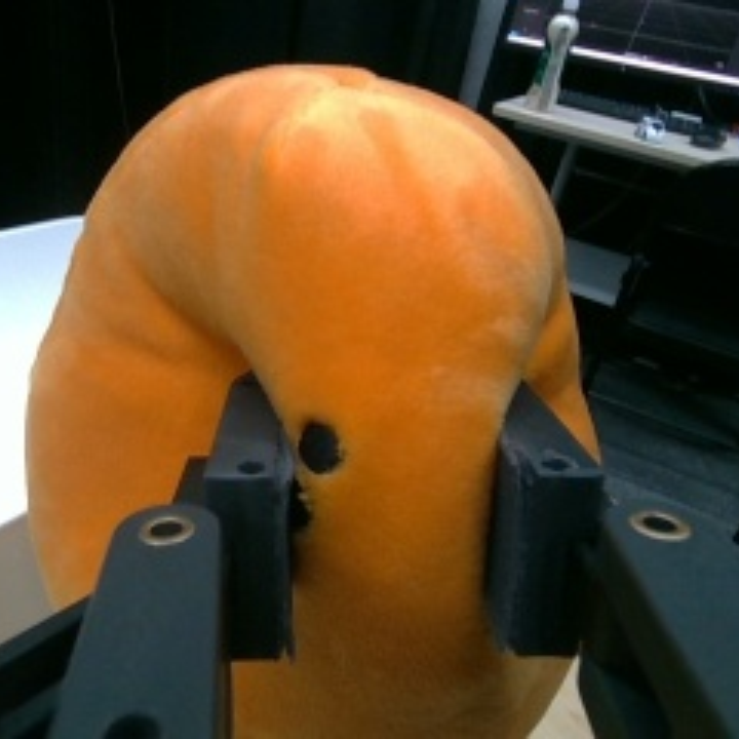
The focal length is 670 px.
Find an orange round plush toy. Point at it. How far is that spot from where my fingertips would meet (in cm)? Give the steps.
Where the fingertips would meet: pixel (372, 408), depth ≈ 11.2 cm
Orange round plush toy: pixel (321, 250), depth ≈ 7.5 cm
Ahead = object depth - fingertip depth = 7.5 - 11.2 = -3.7 cm
Right of the fingertips ≈ -0.9 cm
Down from the fingertips ≈ -2.0 cm
Straight-line distance = sqrt(ahead^2 + right^2 + down^2) = sqrt((-3.7)^2 + (-0.9)^2 + (-2.0)^2) = 4.3 cm
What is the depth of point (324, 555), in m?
0.080
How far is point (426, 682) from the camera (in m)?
0.083
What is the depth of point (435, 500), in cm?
7.7
